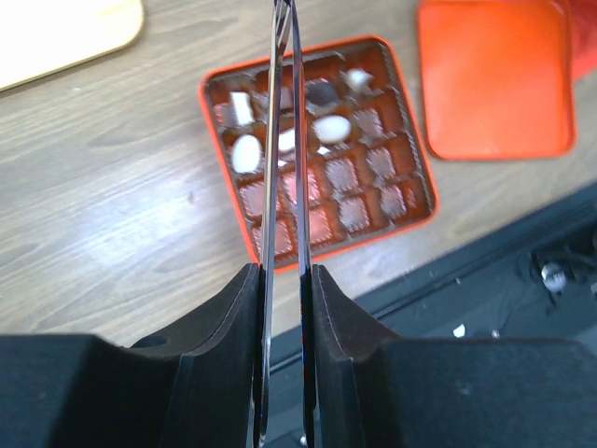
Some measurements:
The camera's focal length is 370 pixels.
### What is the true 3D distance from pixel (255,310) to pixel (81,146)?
12.5 inches

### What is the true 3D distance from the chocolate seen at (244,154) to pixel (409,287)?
8.9 inches

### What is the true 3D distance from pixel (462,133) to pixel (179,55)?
12.4 inches

